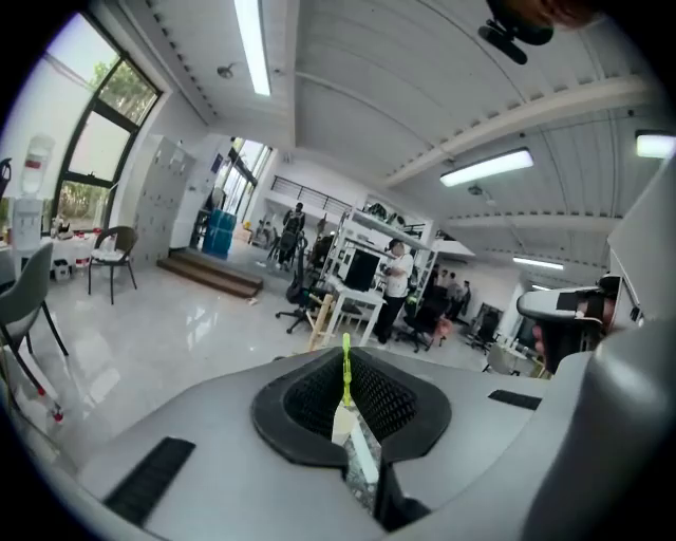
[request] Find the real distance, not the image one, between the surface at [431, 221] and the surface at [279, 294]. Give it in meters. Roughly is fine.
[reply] 3.3
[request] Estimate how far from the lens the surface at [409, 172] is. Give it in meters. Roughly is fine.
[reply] 2.0
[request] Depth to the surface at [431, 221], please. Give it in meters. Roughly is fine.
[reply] 3.0
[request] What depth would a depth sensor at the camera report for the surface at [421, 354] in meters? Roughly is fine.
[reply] 2.2
